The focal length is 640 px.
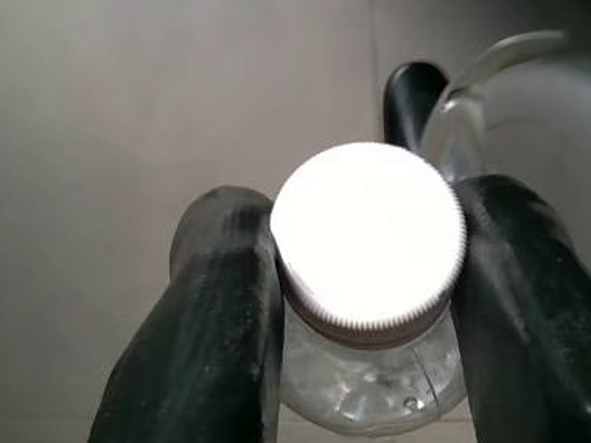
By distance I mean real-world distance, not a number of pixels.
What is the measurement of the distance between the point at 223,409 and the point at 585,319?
3.6 cm

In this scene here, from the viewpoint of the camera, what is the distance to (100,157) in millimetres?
658

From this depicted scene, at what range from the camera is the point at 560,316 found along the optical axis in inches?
2.48

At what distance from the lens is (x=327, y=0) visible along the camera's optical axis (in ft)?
1.935

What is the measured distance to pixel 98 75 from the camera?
2.093 feet

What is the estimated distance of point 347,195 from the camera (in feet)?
0.294

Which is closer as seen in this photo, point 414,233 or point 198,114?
point 414,233

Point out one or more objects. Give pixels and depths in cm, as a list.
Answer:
- white cap (369, 230): 8.7 cm

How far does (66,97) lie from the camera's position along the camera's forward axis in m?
0.649

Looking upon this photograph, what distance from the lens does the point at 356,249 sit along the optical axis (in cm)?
8.5

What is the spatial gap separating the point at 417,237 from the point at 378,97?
0.540 metres

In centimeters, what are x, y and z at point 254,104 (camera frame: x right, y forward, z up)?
(-4.1, 62.0, 11.7)

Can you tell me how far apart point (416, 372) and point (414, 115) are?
49.8 cm

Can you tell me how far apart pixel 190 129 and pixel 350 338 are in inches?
22.52

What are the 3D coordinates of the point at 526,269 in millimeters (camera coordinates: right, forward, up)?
(26, 71, -5)

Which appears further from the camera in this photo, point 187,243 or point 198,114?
point 198,114

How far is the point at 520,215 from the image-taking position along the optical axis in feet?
0.264

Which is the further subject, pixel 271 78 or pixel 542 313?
pixel 271 78
